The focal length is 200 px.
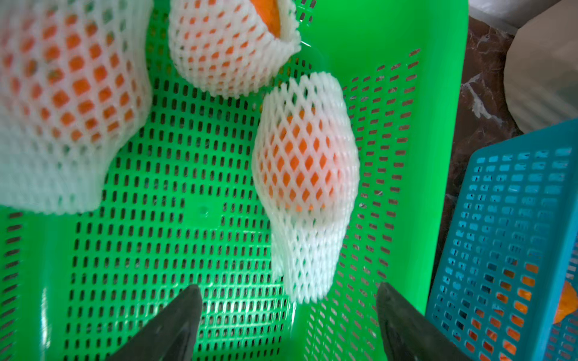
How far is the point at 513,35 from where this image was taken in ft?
0.896

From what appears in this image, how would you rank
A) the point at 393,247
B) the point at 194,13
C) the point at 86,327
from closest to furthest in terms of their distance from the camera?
the point at 194,13 → the point at 393,247 → the point at 86,327

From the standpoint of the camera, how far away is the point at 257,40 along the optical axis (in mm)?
100

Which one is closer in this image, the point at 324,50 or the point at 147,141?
the point at 147,141

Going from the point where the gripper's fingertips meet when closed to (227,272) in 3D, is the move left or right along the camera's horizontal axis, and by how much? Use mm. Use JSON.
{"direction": "left", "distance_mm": 52}

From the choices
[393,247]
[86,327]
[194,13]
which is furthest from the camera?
[86,327]

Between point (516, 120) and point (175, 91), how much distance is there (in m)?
0.415

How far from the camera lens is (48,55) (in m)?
0.088

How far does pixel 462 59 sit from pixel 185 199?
0.198m

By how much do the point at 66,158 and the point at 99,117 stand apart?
0.026m

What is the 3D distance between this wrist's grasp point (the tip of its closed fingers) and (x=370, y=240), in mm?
68

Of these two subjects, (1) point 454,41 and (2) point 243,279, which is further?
(2) point 243,279

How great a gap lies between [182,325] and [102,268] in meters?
0.117

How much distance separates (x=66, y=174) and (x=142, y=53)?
77 mm

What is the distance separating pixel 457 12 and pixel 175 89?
0.609ft

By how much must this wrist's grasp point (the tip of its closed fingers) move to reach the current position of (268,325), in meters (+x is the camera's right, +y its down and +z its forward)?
(-0.018, 0.076, 0.093)

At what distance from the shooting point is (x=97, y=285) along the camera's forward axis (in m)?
0.148

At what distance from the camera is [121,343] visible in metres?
0.156

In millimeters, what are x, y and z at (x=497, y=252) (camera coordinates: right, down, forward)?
(196, 64, 188)

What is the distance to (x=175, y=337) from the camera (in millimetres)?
75

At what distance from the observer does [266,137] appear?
0.124m

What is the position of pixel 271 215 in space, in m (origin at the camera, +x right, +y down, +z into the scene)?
(-0.010, 0.021, 0.130)

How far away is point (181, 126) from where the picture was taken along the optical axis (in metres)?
0.161

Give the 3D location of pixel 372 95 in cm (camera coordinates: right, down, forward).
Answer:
(6.0, -5.6, 14.4)

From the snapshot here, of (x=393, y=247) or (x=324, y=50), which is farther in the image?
(x=324, y=50)

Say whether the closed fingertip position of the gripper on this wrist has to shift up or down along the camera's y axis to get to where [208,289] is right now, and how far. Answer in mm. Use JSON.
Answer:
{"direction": "down", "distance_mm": 36}

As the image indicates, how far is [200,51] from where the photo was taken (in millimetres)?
108
